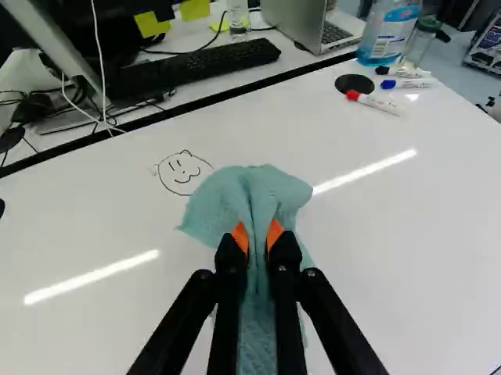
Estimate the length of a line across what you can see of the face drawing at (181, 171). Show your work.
Physical span ≈ 8.6 cm
Edges: (166, 188), (196, 155)
Span in the image = sqrt((196 - 166)^2 + (188 - 155)^2) = 45 px
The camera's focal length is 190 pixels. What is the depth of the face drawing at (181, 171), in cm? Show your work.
Depth = focal length * physical span / span in the image = 190 * 8.6 / 45 = 36.3 cm
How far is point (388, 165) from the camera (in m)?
0.331
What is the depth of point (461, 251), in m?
0.254
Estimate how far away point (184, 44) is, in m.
0.584
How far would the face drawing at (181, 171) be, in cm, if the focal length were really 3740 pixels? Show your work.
Depth = focal length * physical span / span in the image = 3740 * 8.6 / 45 = 714.8 cm
